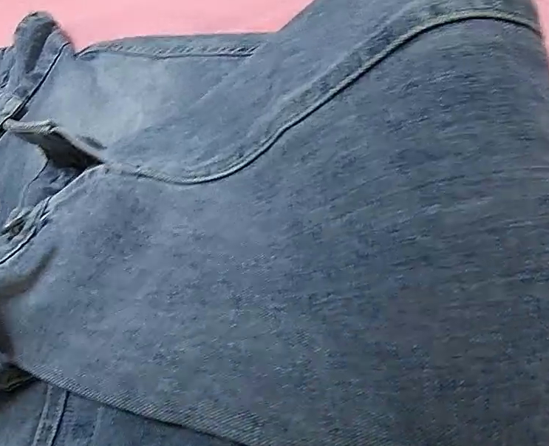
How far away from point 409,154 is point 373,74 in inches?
1.21

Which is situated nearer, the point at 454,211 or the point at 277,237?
the point at 454,211

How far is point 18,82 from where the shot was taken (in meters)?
0.323

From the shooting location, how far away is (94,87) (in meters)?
0.305

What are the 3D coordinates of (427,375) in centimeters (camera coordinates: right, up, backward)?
(4.5, -4.3, -12.0)

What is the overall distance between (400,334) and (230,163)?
0.099m

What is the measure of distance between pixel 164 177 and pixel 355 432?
0.134 m

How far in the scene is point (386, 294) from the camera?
0.428ft

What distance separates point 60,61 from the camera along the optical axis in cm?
33.3

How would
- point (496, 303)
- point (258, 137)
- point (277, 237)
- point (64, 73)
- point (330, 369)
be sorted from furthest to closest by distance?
point (64, 73), point (258, 137), point (277, 237), point (330, 369), point (496, 303)

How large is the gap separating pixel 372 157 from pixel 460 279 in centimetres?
4.6

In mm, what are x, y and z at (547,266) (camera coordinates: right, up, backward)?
(74, -8, -107)

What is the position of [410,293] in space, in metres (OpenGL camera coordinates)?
(0.039, -0.019, -0.126)

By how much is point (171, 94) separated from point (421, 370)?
0.750ft

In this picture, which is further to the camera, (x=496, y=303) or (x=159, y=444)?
(x=159, y=444)

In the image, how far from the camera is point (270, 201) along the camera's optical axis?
16.7 cm

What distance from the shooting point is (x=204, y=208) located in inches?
7.14

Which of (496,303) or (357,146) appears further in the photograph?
(357,146)

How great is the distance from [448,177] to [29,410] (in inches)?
7.22

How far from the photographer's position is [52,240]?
185mm

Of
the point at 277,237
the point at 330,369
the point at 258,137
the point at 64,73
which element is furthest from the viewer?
the point at 64,73

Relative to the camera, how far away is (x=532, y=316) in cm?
10.8

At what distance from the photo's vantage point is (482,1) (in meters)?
0.113
